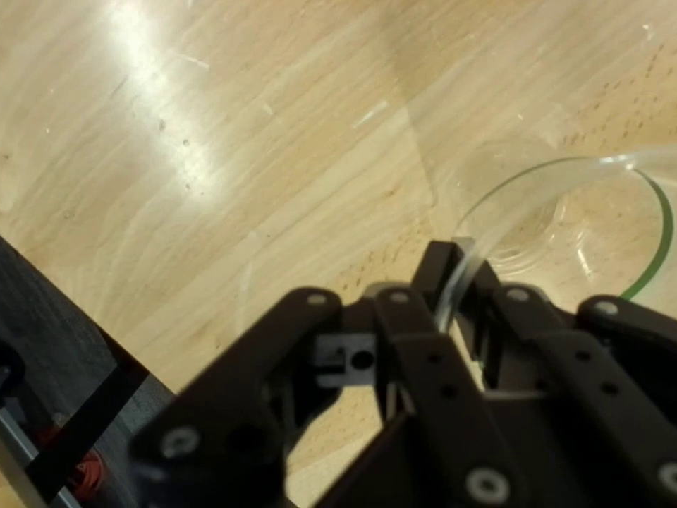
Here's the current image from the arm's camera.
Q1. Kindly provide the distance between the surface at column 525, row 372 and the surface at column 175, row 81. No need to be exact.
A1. Approximately 20 centimetres.

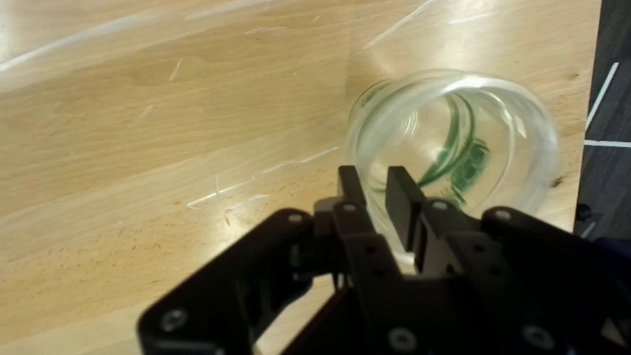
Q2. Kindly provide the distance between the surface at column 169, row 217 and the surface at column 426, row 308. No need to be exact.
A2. Approximately 28 centimetres.

